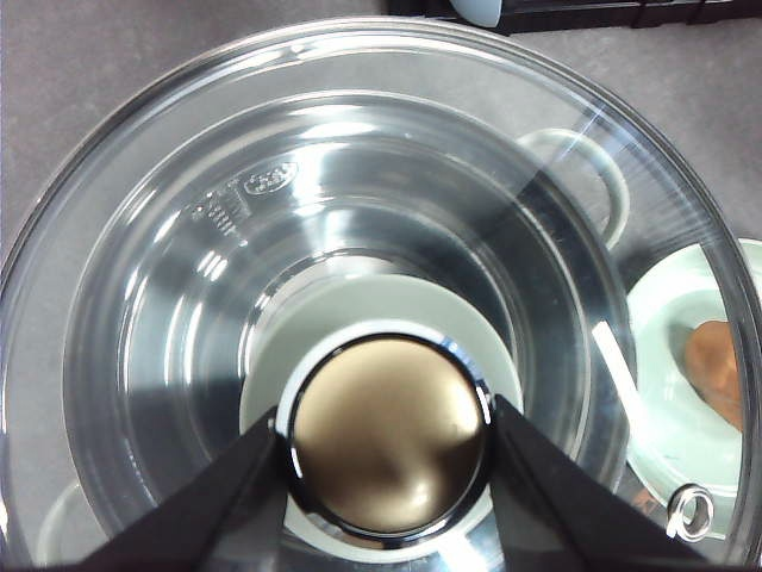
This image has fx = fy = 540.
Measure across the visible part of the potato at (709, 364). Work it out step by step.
True size ≈ 6.5 cm
Edges: (703, 323), (718, 413)
Size in pixels = √((718 − 703)² + (413 − 323)²) = 91 px
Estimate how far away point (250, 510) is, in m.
0.09
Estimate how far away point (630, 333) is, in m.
0.23
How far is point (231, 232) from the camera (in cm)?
25.3
